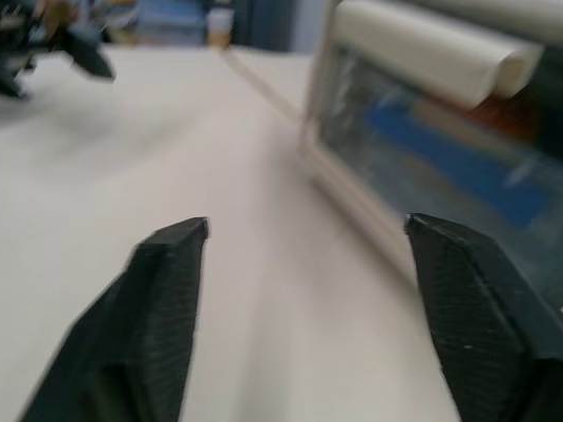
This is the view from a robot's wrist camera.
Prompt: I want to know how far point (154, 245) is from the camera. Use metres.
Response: 0.078 metres

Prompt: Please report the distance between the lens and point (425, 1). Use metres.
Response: 0.225 metres

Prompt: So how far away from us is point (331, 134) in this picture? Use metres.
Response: 0.356 metres

